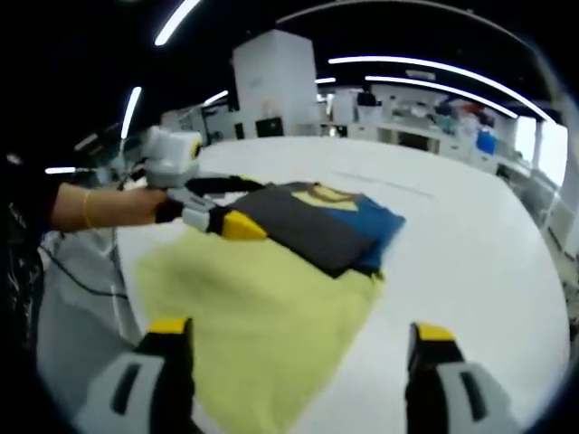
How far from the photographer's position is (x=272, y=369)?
142 millimetres

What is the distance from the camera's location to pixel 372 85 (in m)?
3.929

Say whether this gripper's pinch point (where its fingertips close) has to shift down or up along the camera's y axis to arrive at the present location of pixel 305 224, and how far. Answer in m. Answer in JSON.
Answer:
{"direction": "up", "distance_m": 0.069}

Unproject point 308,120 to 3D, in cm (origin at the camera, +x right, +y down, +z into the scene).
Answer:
(16.4, -171.0, 252.9)

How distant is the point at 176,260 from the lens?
0.921ft

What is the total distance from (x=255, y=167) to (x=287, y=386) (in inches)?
26.06

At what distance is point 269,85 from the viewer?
7.343 ft

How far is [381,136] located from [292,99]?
4.780 ft

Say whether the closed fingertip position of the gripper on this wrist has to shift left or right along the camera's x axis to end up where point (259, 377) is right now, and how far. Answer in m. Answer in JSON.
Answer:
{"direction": "left", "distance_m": 0.046}

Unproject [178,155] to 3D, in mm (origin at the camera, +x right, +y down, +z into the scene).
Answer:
(-143, -93, 183)

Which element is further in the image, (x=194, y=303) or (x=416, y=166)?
(x=416, y=166)

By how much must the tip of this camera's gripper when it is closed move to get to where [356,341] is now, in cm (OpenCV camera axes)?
(4.6, 4.8, 2.7)

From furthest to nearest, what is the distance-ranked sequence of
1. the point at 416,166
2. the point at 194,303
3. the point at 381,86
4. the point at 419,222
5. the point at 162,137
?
the point at 381,86 > the point at 416,166 > the point at 419,222 > the point at 194,303 > the point at 162,137

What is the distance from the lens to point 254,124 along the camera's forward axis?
274.6cm

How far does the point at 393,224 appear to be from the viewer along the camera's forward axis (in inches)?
11.61

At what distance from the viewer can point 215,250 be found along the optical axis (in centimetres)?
28.9

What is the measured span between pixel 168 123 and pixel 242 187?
5819 millimetres

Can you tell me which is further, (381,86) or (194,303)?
(381,86)

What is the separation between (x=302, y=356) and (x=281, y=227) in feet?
0.667

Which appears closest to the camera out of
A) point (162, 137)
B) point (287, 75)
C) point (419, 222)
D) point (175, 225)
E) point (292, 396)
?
point (292, 396)

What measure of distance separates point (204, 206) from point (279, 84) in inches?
116.34

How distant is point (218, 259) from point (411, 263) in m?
0.280

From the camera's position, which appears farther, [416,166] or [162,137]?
[416,166]

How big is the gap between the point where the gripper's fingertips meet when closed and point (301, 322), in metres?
0.062

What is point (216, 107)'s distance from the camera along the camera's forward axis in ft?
13.220

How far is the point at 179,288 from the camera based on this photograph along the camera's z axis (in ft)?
0.760

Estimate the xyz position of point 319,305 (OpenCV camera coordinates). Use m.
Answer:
(0.024, 0.077, 0.192)
